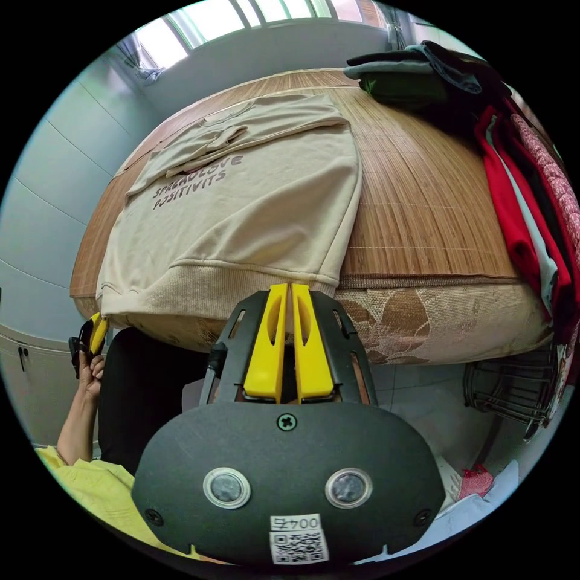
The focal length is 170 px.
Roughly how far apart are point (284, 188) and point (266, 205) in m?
0.03

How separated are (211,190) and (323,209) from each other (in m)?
0.23

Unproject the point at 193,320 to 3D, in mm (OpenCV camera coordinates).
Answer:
(-146, 36, 227)

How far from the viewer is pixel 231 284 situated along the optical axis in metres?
0.19

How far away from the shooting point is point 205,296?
189 mm

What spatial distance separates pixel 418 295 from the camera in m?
0.17

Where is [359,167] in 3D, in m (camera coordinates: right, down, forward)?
(0.108, -0.205, 0.212)

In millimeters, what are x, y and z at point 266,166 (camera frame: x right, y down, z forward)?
(-46, -242, 262)

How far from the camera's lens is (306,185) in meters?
0.19

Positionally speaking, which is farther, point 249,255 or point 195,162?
point 195,162

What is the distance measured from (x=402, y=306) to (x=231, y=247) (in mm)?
209

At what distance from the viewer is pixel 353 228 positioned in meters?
0.20

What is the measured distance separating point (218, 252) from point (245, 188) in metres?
0.15

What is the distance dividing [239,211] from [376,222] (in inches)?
6.97

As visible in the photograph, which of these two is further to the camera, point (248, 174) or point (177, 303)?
point (248, 174)

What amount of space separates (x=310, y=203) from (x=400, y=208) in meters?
0.13

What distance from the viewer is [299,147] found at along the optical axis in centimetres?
26.0

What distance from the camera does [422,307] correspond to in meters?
0.17

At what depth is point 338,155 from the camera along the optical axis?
0.750ft

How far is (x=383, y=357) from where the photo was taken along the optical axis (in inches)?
8.14
